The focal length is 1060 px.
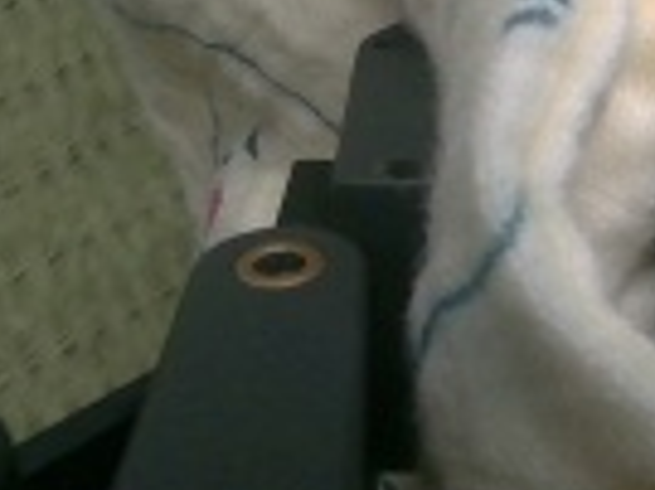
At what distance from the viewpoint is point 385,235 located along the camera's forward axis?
8.5 centimetres

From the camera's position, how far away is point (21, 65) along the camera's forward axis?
0.337 metres

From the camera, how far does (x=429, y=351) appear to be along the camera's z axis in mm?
83

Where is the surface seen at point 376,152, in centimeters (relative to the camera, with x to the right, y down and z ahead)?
(0.4, -0.8, 8.8)

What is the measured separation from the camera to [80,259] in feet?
1.053

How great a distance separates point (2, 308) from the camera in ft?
1.046

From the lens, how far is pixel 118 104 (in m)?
0.332

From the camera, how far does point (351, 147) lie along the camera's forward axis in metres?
0.088

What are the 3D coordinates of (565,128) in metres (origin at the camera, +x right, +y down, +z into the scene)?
(0.018, -0.009, 0.079)

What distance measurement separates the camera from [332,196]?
3.33 inches

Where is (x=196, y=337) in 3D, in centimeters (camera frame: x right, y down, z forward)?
(-0.8, 0.6, 7.2)

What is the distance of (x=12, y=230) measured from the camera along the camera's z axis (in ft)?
1.064
